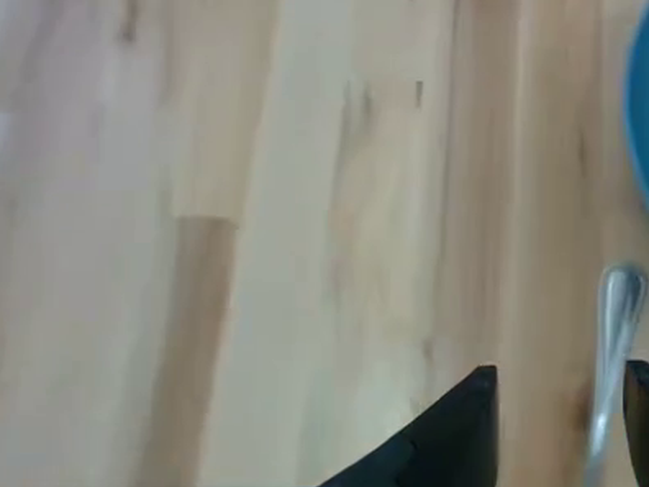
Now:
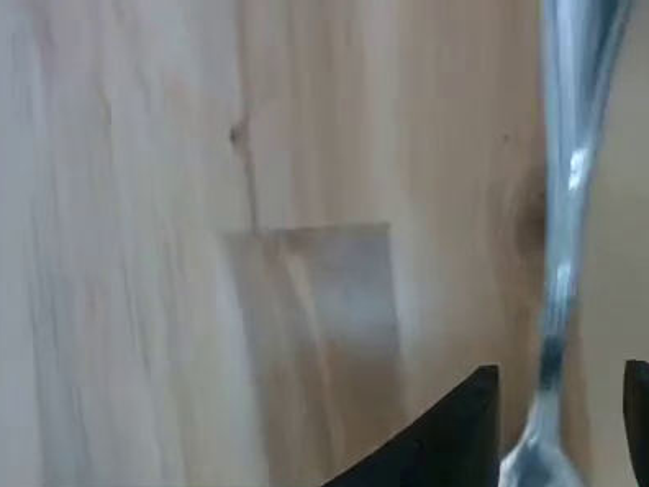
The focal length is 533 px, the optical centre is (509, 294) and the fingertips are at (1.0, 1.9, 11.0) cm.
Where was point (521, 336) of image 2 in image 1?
[569, 485]
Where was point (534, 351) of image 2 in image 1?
out of view
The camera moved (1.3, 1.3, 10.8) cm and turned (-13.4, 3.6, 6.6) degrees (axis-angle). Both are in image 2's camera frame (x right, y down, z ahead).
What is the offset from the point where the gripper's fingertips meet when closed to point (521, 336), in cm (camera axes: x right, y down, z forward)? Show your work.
Same point in image 1: (569, 485)
Lens distortion: small, but there's too little parallax to triangulate reliably
Estimated depth ≈ 12.8 cm
Right of the camera = (x - centre x) * depth / focal length = (521 - 509) * 12.8 / 533 = 0.3 cm
Down from the camera = (y - centre y) * depth / focal length = (336 - 294) * 12.8 / 533 = 1.0 cm
Offset = (right, down, depth) - fingertips = (0.3, 1.0, 12.8) - (1.0, 1.9, 11.0) = (-0.7, -0.9, 1.8) cm
Between the fingers? no
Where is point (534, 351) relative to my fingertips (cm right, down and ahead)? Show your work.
Same point in image 1: out of view, so can't triangulate
Estimated depth ≈ 12.8 cm
Right of the camera = (x - centre x) * depth / focal length = (534 - 509) * 12.8 / 533 = 0.6 cm
Down from the camera = (y - centre y) * depth / focal length = (351 - 294) * 12.8 / 533 = 1.4 cm
Offset = (right, down, depth) - fingertips = (0.6, 1.4, 12.8) - (1.0, 1.9, 11.0) = (-0.4, -0.5, 1.8) cm
Between the fingers? no
